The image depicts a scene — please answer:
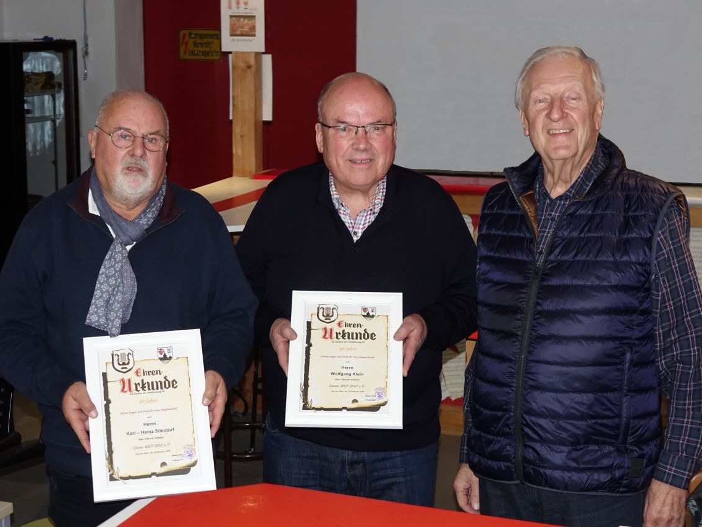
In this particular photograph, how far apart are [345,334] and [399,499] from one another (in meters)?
0.51

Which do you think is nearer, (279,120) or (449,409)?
(449,409)

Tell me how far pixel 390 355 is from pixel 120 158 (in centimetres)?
87

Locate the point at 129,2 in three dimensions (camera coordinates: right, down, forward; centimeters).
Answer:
(-193, -227, 781)

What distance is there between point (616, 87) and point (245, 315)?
383cm

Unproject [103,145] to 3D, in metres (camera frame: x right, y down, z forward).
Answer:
(-0.65, -0.31, 2.34)

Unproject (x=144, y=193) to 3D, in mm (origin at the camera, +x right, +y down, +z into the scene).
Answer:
(-536, -183, 2326)

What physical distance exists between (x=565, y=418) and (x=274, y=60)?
18.9 ft

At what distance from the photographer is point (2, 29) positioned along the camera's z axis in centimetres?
813

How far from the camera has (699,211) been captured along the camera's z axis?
4.79m

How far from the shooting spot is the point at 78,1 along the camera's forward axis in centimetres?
780

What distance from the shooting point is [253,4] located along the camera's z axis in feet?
20.1

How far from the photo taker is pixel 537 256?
7.29 ft

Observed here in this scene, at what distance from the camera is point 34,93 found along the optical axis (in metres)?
7.39

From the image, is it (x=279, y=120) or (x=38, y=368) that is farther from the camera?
(x=279, y=120)

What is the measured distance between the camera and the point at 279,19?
23.9 feet

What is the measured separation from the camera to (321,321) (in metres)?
2.35

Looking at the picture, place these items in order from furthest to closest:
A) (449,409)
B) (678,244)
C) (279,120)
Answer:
1. (279,120)
2. (449,409)
3. (678,244)

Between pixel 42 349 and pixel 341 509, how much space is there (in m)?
0.86

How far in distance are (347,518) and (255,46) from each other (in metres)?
4.55

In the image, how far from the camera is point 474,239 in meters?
4.96

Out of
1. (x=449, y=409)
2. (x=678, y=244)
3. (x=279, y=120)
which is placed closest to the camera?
(x=678, y=244)

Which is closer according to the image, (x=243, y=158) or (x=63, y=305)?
(x=63, y=305)
